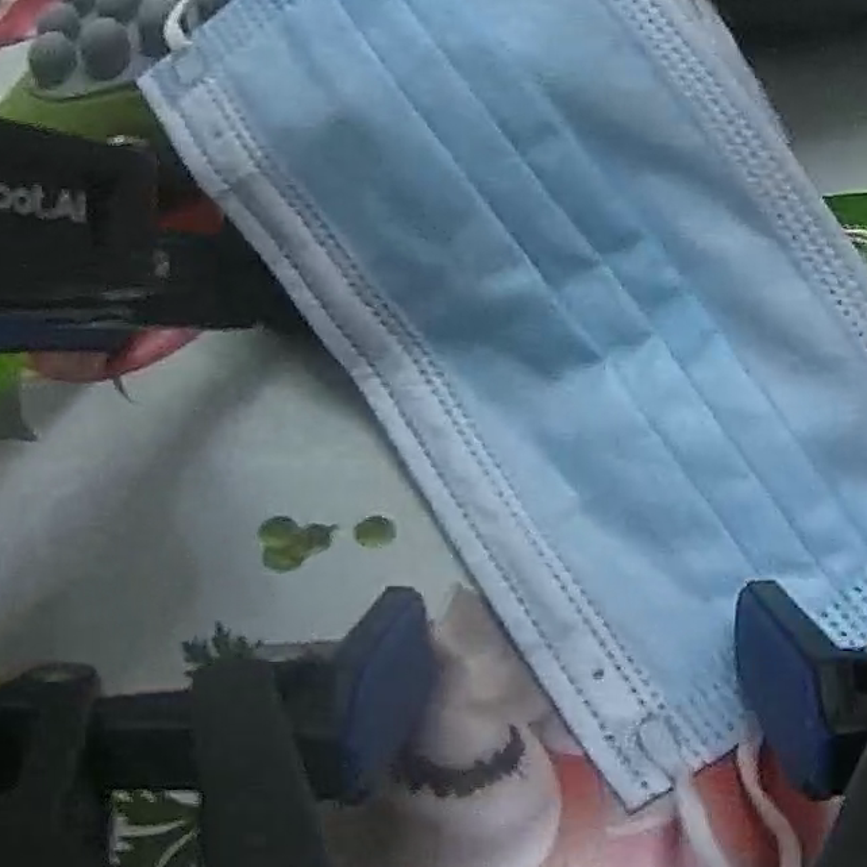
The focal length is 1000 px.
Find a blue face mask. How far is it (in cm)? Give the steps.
Pixel: (542, 211)
Edge pixels: (388, 431), (792, 158)
Apparent span = √((792 - 388)² + (431 - 158)²) = 488 px
True span ≈ 9.3 cm
Depth = focal length × true span / apparent span = 1000 × 9.3 / 488 = 19.1 cm
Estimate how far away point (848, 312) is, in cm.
18.6
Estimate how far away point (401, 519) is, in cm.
18.7
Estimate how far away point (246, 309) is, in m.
0.185
